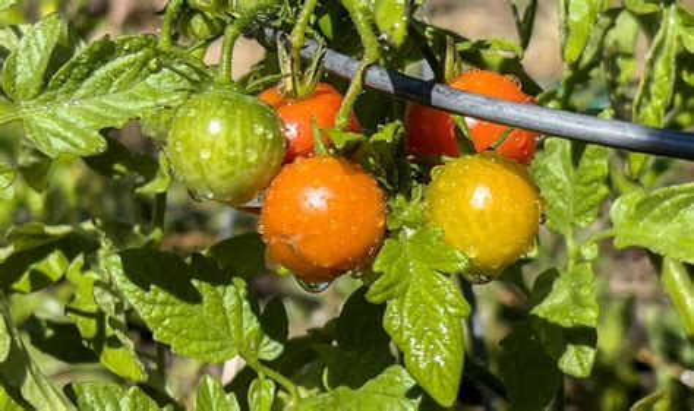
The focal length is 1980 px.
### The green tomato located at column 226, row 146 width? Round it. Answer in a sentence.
To fit around the green tomato located at column 226, row 146, the fingers should spread 3 cm.

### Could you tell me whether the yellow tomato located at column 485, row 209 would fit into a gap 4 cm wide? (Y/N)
Y

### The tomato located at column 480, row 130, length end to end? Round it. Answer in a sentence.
End to end, the tomato located at column 480, row 130 spans about 3 cm.

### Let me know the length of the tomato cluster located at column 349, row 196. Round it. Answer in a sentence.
At its longest, the tomato cluster located at column 349, row 196 measures roughly 9 cm.

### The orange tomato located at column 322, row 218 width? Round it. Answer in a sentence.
Edge to edge, the orange tomato located at column 322, row 218 spans 3 cm.

